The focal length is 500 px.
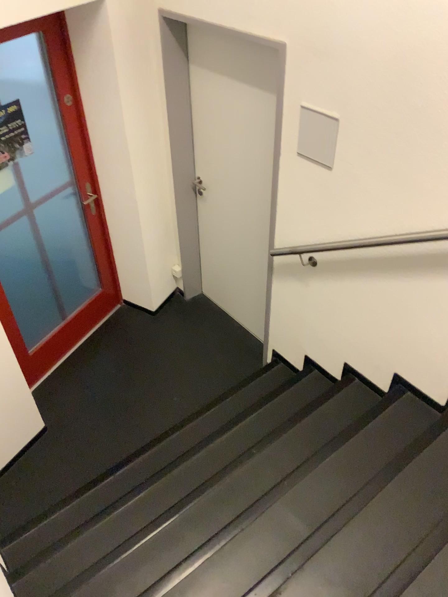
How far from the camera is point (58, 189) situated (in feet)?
10.0

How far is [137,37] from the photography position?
103 inches

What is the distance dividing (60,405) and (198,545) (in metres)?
1.56

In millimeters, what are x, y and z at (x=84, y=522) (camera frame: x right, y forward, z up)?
(-651, 2320, -1079)

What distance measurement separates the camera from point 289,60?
2059 millimetres

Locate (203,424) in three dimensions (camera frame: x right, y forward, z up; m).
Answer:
(-0.11, 2.77, -0.74)

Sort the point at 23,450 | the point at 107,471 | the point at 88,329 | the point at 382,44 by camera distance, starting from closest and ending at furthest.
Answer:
the point at 382,44, the point at 107,471, the point at 23,450, the point at 88,329

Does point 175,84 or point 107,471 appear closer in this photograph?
point 107,471

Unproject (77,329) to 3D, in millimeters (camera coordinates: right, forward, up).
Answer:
(-1049, 3559, -264)

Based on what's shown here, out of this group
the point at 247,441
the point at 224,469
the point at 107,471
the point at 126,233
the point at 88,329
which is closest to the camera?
the point at 224,469

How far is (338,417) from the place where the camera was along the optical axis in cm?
243

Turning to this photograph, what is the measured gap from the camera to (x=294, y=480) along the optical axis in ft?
6.62

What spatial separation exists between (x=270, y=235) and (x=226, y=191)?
0.56 meters

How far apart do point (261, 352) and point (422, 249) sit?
150 centimetres

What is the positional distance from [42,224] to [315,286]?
168 centimetres

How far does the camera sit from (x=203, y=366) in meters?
3.39

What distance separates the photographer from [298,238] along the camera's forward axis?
8.32 feet

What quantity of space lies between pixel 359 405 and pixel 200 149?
182 centimetres

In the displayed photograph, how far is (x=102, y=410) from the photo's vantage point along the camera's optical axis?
3123 mm

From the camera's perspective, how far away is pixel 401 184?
1.89 m

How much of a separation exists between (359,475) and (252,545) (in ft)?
1.69

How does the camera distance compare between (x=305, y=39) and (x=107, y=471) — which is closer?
(x=305, y=39)

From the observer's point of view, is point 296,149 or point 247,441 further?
point 247,441
